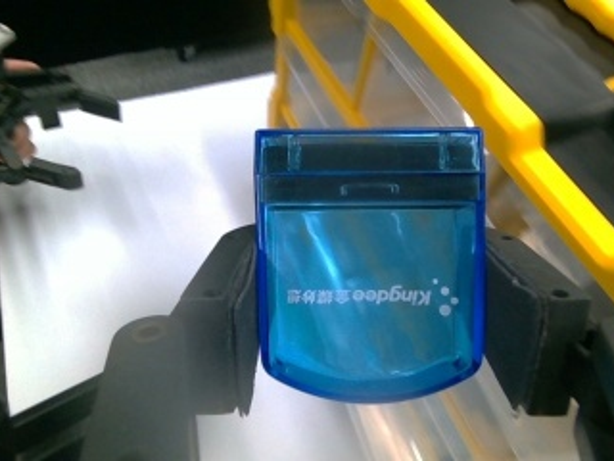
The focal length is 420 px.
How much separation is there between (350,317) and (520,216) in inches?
5.57

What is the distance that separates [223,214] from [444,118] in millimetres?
345

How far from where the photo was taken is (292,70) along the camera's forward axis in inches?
15.27

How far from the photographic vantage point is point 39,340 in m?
0.408

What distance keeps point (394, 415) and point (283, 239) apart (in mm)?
366

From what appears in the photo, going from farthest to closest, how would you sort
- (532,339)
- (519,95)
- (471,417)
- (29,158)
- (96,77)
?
(96,77), (29,158), (471,417), (519,95), (532,339)

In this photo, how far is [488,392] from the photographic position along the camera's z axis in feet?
0.776

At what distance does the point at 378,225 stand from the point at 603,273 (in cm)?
11.2

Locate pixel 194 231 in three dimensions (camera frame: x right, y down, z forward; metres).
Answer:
(-0.128, 0.001, 0.486)

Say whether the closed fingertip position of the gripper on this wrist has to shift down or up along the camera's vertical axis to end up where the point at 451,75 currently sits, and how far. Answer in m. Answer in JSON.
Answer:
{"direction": "up", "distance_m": 0.078}

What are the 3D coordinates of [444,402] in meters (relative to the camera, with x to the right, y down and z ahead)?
(0.097, 0.121, 0.290)

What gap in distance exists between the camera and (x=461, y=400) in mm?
267

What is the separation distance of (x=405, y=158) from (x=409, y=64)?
0.555ft

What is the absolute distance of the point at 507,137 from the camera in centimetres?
16.5

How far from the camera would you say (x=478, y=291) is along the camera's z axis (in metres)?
0.079

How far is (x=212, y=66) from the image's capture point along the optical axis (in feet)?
5.393

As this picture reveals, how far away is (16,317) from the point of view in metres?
0.418

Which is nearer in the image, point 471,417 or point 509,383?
point 509,383

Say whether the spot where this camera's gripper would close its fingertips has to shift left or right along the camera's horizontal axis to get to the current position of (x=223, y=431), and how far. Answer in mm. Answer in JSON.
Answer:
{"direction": "left", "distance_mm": 89}

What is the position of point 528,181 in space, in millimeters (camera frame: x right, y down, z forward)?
(89, -20, 162)

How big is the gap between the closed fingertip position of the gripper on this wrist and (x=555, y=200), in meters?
0.094

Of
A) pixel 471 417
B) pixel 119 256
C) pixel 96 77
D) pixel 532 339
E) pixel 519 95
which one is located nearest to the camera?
pixel 532 339

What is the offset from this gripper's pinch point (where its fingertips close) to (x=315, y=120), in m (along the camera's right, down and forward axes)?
(-0.006, -0.106, 0.266)

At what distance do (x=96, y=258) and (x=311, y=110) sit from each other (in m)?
0.280

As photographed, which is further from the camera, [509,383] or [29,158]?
[29,158]

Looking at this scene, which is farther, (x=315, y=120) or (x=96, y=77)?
(x=96, y=77)

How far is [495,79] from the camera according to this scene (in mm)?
177
